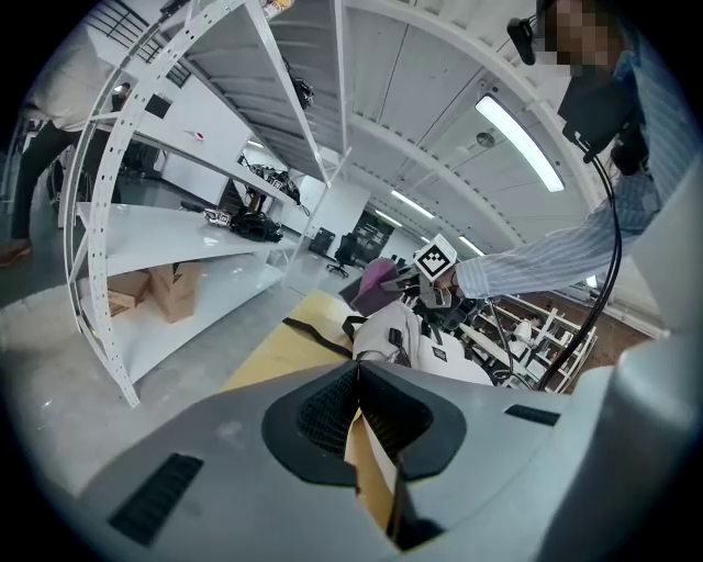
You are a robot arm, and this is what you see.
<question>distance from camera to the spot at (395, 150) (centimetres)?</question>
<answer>264.2</answer>
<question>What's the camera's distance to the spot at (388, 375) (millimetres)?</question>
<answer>81</answer>
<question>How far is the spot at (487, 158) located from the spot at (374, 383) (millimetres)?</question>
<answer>2930</answer>
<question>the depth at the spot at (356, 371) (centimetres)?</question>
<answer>10.0</answer>
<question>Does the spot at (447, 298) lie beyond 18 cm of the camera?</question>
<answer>yes</answer>
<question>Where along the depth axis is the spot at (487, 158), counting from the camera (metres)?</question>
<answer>1.610</answer>
